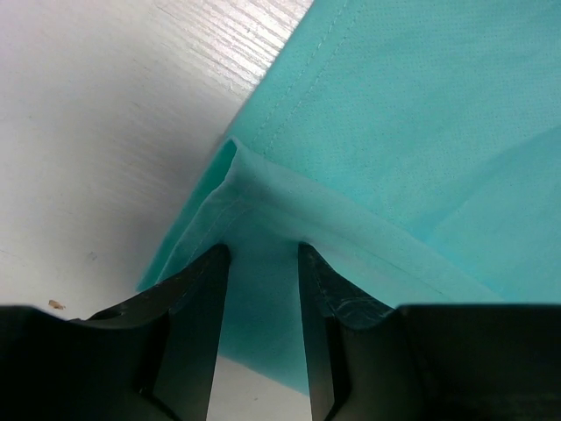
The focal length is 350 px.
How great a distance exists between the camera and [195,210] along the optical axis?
145mm

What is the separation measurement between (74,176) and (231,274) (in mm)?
77

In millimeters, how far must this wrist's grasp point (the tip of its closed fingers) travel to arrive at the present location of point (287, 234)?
14

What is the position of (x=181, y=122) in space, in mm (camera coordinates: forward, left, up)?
(134, 36, 36)

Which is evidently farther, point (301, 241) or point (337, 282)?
point (301, 241)

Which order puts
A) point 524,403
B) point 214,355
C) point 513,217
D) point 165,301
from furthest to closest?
point 513,217 → point 214,355 → point 165,301 → point 524,403

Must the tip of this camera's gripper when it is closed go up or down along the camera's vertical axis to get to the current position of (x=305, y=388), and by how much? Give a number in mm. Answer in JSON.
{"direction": "down", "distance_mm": 75}

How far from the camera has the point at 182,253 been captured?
14.9cm

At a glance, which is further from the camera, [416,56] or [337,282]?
[416,56]

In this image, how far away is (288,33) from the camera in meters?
0.129

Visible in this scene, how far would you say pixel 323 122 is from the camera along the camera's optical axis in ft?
0.460

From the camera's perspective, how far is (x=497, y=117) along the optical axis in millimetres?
148

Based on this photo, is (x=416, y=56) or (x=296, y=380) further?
(x=296, y=380)

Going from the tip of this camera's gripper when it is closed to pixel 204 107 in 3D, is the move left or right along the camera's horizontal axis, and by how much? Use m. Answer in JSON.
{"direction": "left", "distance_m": 0.022}

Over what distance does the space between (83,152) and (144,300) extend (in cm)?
7.8

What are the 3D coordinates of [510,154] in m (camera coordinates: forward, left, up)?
(0.154, -0.107, 0.027)

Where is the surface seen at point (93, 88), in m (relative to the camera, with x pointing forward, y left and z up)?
(0.127, 0.067, 0.047)

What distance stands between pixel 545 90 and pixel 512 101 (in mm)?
15

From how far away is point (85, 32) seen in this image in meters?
0.122

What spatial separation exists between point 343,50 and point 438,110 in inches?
1.90

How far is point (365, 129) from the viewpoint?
0.143 metres

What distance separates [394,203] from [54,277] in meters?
0.152

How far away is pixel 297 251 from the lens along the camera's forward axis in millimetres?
157

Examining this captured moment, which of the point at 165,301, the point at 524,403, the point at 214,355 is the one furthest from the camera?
the point at 214,355

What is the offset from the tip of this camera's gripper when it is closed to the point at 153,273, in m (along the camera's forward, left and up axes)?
(0.002, 0.048, -0.009)

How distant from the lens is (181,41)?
126mm

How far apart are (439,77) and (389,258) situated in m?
0.081
